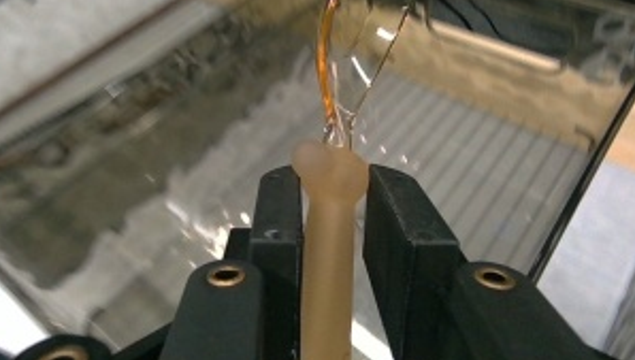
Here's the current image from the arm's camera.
**Please give distance of point (x=67, y=184) from point (x=231, y=203). Answer in cm.**
8.4 centimeters

**Depth estimate for point (x=393, y=314), please. Answer in cm.**
7.9 centimeters

**Let me know the depth of point (x=203, y=237). Answer in cm.**
24.1 centimeters

**In this picture, how far from the camera is point (x=231, y=203)? Answer in cm.**
25.4 centimeters

**Between point (x=203, y=237) and point (x=476, y=290), what's the distance? Answer in cm.**
19.4 centimeters

**What depth does the camera see point (x=495, y=216) at? Answer in cm.**
24.0 centimeters

**Report the depth value at point (x=476, y=290). Answer in cm.**
6.5 centimeters

**Give an estimate of the distance between point (x=495, y=216) and point (x=103, y=137). Answer in cm.**
19.5 centimeters

